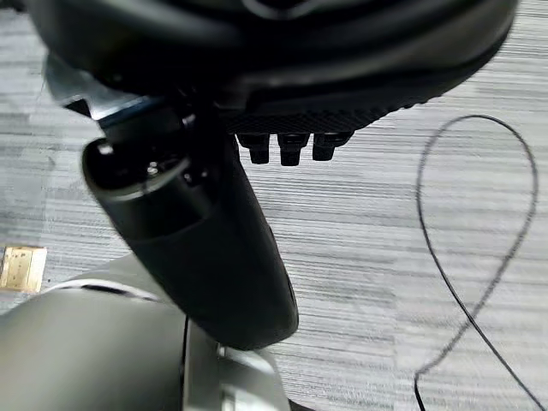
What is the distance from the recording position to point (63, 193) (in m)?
0.72

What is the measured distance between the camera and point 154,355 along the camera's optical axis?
12.7 cm

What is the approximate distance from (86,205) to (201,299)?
80.2cm

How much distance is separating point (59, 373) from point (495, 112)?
88.1 cm

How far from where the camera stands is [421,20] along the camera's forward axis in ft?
0.15

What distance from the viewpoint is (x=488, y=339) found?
550mm

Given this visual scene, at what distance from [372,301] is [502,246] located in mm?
314

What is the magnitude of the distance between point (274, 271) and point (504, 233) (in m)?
0.72

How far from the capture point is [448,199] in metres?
0.60

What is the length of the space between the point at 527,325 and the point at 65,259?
1.10m

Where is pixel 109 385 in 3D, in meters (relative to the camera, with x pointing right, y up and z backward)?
(-0.072, -0.075, -0.114)

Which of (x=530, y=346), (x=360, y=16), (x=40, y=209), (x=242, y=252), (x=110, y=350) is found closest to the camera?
(x=360, y=16)

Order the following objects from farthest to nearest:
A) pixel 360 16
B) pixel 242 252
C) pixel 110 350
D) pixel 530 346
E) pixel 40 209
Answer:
pixel 40 209 → pixel 530 346 → pixel 110 350 → pixel 242 252 → pixel 360 16

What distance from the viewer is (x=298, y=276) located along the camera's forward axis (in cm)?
61.3

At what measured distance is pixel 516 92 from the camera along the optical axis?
635mm

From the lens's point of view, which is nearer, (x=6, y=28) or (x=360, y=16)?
(x=360, y=16)

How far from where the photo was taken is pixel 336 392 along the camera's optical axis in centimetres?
56.0

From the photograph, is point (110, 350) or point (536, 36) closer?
point (110, 350)

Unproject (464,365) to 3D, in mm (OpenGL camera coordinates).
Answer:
(405, -320, -545)

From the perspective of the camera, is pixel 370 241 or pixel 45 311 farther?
pixel 370 241

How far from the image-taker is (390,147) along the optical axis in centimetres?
64.6

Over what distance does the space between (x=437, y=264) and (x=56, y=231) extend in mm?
963

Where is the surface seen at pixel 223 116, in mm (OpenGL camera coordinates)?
(-12, 24, -65)
